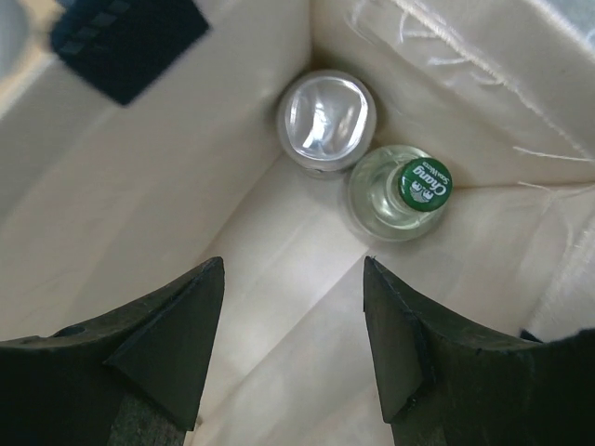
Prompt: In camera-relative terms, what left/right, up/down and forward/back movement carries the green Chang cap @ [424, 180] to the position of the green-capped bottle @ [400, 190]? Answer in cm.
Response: left by 1.1; down by 0.5; forward by 0.3

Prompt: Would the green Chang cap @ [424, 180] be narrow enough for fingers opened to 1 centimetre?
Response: no

